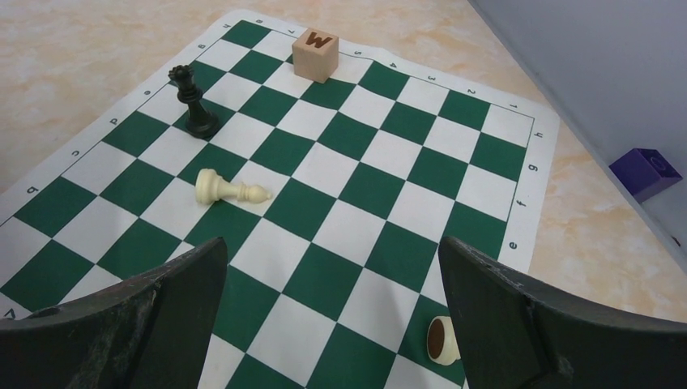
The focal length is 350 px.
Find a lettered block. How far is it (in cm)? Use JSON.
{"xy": [314, 56], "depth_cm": 29.0}
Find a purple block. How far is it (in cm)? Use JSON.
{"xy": [646, 171], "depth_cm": 27.1}
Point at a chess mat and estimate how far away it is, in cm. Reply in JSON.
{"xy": [332, 243], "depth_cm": 22.4}
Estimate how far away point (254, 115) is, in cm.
28.4
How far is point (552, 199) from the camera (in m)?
0.248
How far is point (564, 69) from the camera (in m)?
0.346
